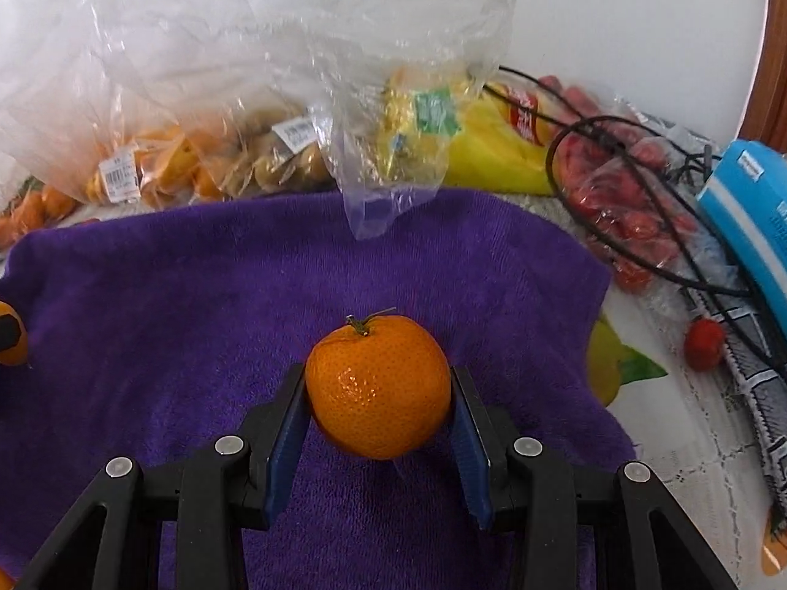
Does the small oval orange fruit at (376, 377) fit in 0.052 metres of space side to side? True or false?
True.

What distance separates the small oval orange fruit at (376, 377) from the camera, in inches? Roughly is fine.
4 inches.

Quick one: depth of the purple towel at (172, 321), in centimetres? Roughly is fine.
18 centimetres.

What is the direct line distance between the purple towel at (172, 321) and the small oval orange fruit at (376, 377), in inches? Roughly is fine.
5 inches.

